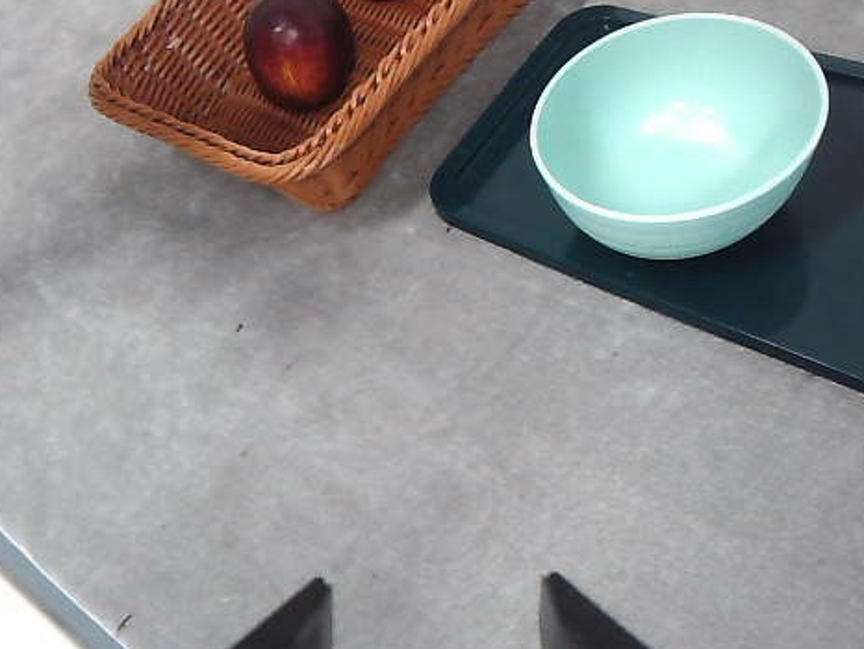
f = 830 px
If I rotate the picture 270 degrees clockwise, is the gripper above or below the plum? above
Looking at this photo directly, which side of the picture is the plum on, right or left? left
